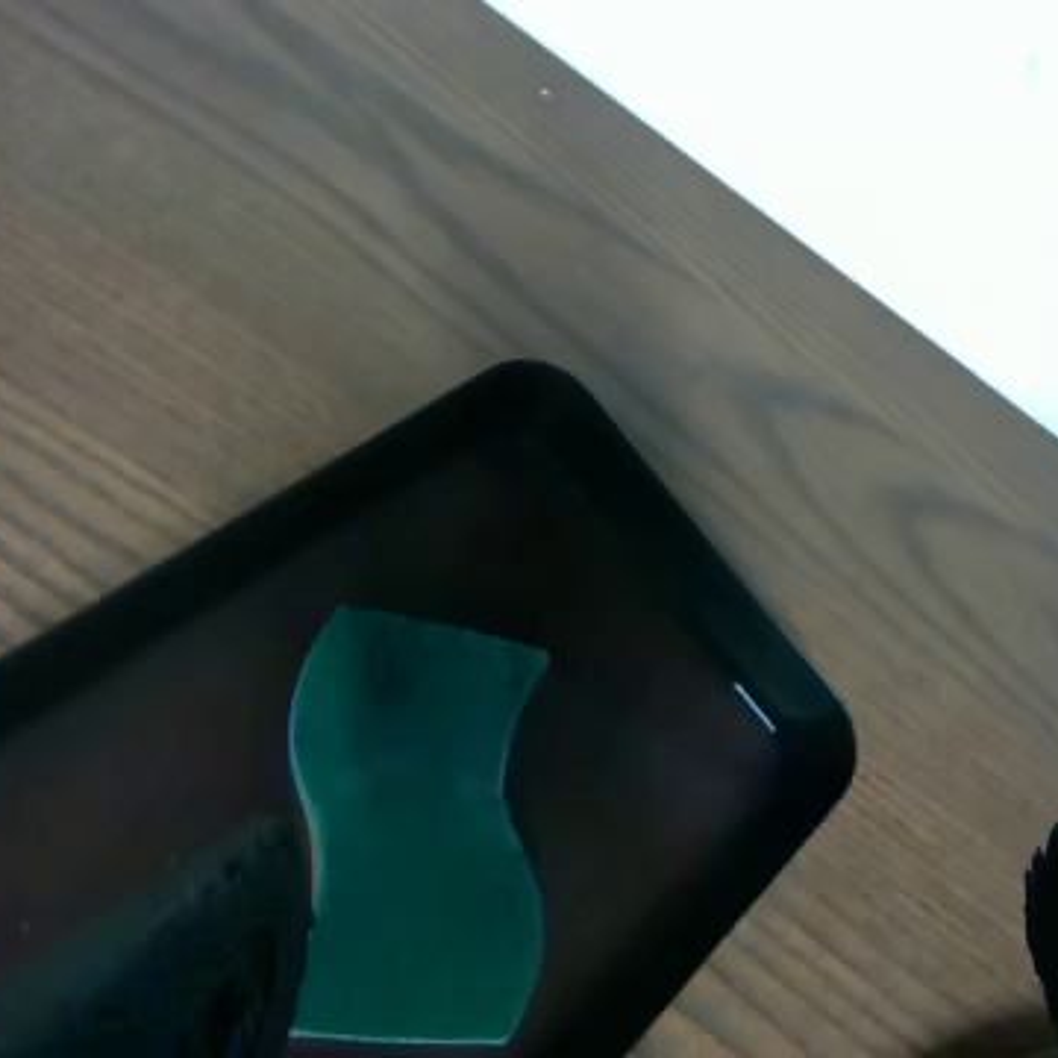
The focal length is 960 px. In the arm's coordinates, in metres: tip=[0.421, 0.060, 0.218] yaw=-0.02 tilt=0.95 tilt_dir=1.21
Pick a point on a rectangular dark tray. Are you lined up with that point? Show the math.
Rectangular dark tray: at (22, 803)
Spot straight below the gripper: (357, 921)
Gap right in the image ≈ -0.089 m
Gap up in the image ≈ 0.028 m
Image right, in the arm's axes = (cos(yaw), sin(yaw)) = (cos(-0.02), sin(-0.02)) = (1.000, -0.020)
Image up, in the arm's axes = (-sin(yaw), cos(yaw)) = (0.020, 1.000)
Move = gap right · image right + gap up · image up = -0.089 · (1.000, -0.020) + 0.028 · (0.020, 1.000) = (-0.088, 0.030) m
New position = tip + move = (0.421, 0.060) + (-0.088, 0.030) = (0.333, 0.090) m
Length of the move = √((-0.088)² + 0.030²) = 0.093 m
Lined up (within 0.02 m)? 0.093 ≥ 0.02, so no
